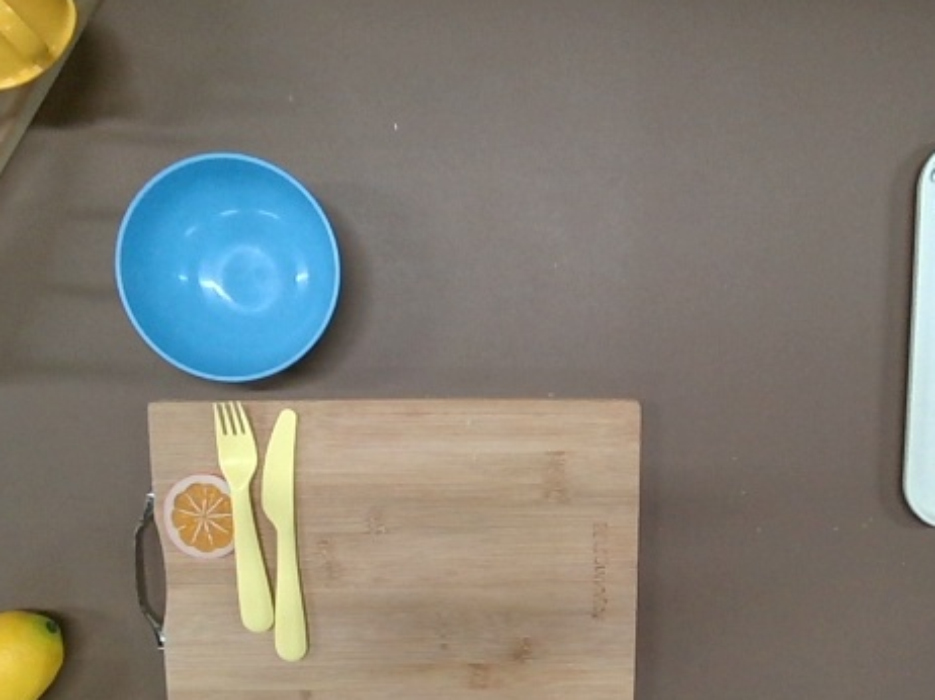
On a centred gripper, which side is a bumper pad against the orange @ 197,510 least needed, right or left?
right
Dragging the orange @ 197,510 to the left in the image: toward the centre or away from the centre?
away from the centre
